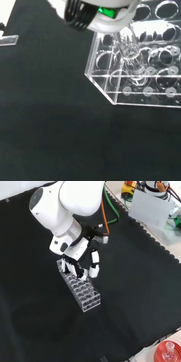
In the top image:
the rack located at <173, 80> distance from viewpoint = 0.24m.
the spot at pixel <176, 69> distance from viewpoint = 0.25m.
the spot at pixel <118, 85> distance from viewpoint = 0.26m.
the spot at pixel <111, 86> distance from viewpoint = 0.25m.
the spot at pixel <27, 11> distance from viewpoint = 0.41m.
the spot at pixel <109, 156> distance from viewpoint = 0.24m.
